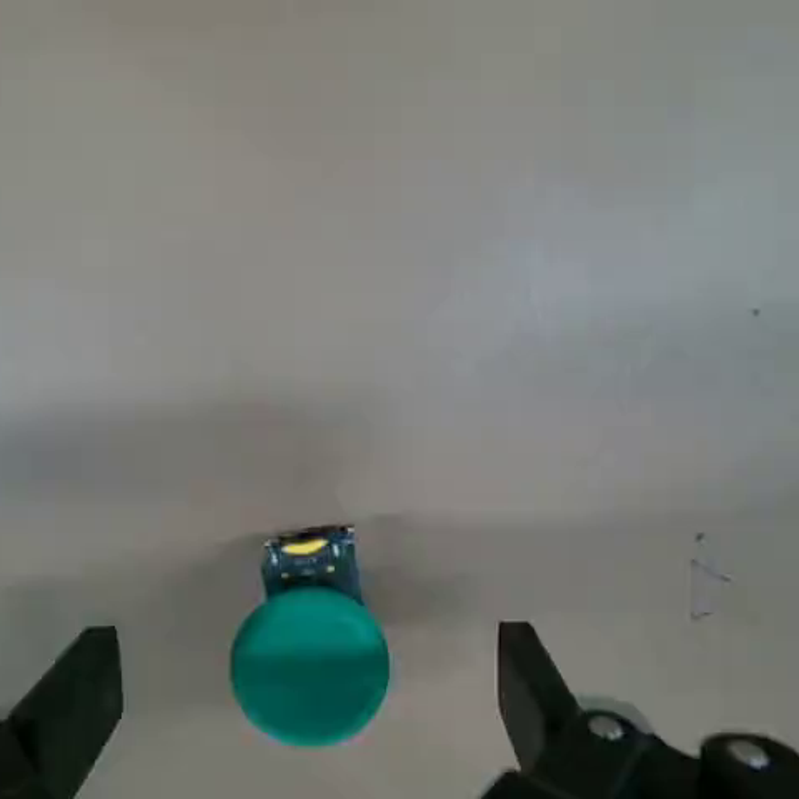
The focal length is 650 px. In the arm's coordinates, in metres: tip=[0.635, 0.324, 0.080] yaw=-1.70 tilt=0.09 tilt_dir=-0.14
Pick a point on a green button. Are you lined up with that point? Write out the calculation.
Green button: at (310, 660)
Spot straight below the gripper: (315, 624)
Gap right in the image ≈ -0.001 m
Gap up in the image ≈ -0.009 m
Image right, in the arm's axes = (cos(yaw), sin(yaw)) = (cos(-1.70), sin(-1.70)) = (-0.129, -0.992)
Image up, in the arm's axes = (-sin(yaw), cos(yaw)) = (0.992, -0.129)
Move = gap right · image right + gap up · image up = -0.001 · (-0.129, -0.992) + (-0.009) · (0.992, -0.129) = (-0.009, 0.002) m
Goal = tip + move = (0.635, 0.324) + (-0.009, 0.002) = (0.626, 0.326) m
Distance to move = √((-0.009)² + 0.002²) = 0.009 m
Lined up (within 0.02 m)? 0.009 < 0.02, so yes
